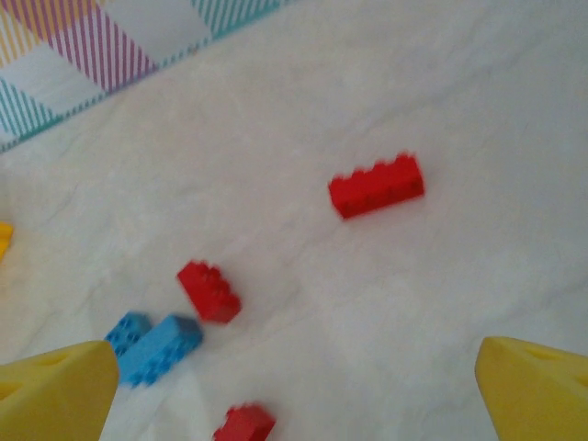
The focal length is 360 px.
[request] Between pixel (259, 126) and pixel (258, 292), which is nearer the lens?
[reply] pixel (258, 292)
[request] How far do you reckon pixel (483, 285) is from pixel (24, 61)? I need it in centimetres. Digits only.
[reply] 54.2
[request] Quick one: depth of pixel (139, 351)? I need it in centimetres. Digits only.
[reply] 27.5
[request] Between pixel (483, 285) and pixel (24, 61), how much farther out is the latter? I need it in centimetres. Digits only.
[reply] 20.3
[request] How much distance separates the camera from pixel (467, 235)? I need it in centimetres. Digits only.
[reply] 24.2
